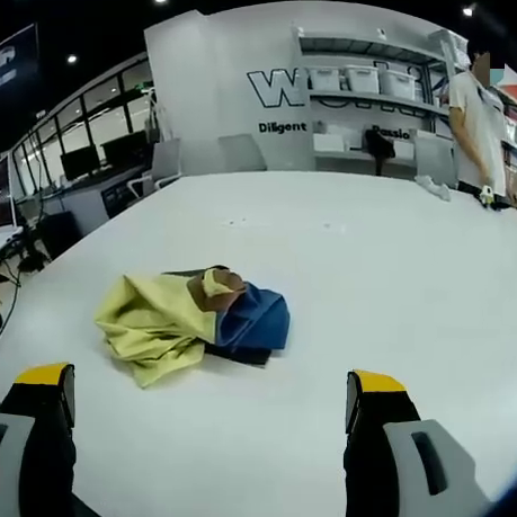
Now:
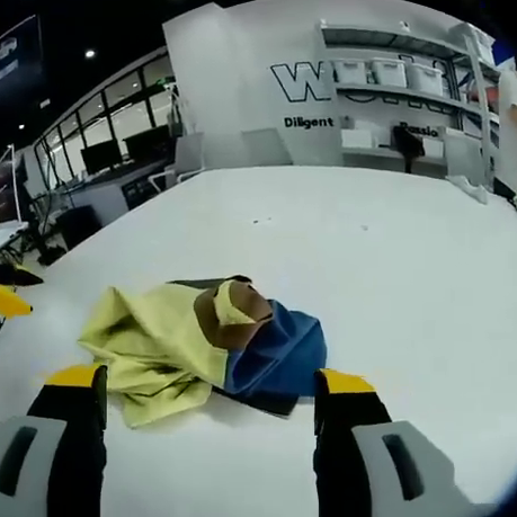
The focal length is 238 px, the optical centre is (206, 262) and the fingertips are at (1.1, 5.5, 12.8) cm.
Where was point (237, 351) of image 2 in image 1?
[222, 311]
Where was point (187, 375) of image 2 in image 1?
[184, 340]
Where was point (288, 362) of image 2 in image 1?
[261, 324]
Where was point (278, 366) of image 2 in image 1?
[253, 326]
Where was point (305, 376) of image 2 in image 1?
[274, 334]
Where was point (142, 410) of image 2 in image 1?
[150, 371]
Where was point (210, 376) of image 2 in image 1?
[204, 333]
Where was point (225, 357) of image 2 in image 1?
[214, 318]
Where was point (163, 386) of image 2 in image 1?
[167, 350]
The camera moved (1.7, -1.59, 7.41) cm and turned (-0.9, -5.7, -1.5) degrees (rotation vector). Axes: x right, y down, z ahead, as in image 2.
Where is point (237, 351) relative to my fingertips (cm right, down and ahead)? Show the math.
Match in image 1: (222, 311)
Lens distortion: small
With the camera's turn undone = (222, 311) rotated by (0.9, 5.7, 1.5) degrees = (245, 308)
Disparity in y = 308 - 351 = -43 px
Pixels from centre = 308 - 262 = 46 px
Depth = (focal length * move down - pixels from centre * move ahead) / disparity = (238 * (-1.59) - 46 * 7.41) / (-43) = (-378.42 - 340.86) / (-43) = -719.28 / (-43) = 16.7 cm
Right of the camera ~ 2.3 cm
Down from the camera ~ 6.6 cm
From the fingertips = (right, down, depth) - fingertips = (2.3, 6.6, 16.7) - (1.1, 5.5, 12.8) = (1.2, 1.1, 3.9) cm
If I closed now, would that point be between the fingertips? no
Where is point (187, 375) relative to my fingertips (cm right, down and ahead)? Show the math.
Match in image 1: (184, 340)
Lens distortion: too large to triangulate
Depth by eye ~ 20.2 cm
Right of the camera ~ -1.7 cm
Down from the camera ~ 10.5 cm
From the fingertips = (right, down, depth) - fingertips = (-1.7, 10.5, 20.2) - (1.1, 5.5, 12.8) = (-2.8, 5.0, 7.4) cm
If I closed now, would that point be between the fingertips? no
